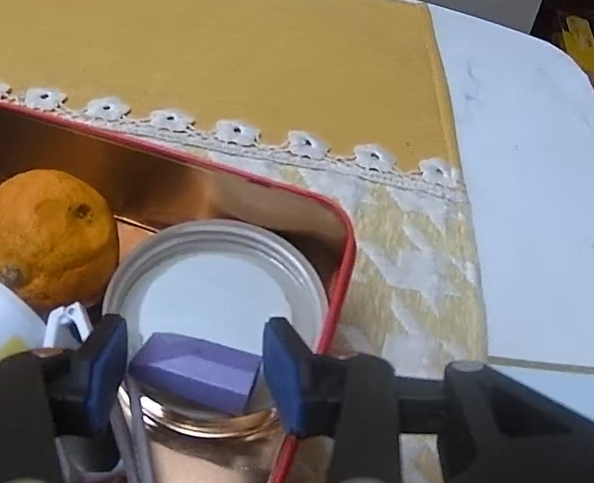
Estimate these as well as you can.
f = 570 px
distant one of the point at (419, 141), the point at (292, 228) = The point at (419, 141).
measured distance the point at (292, 228) to the point at (173, 463) = 9.3 centimetres.
distance the point at (232, 402) to the point at (287, 65) = 22.3 centimetres.
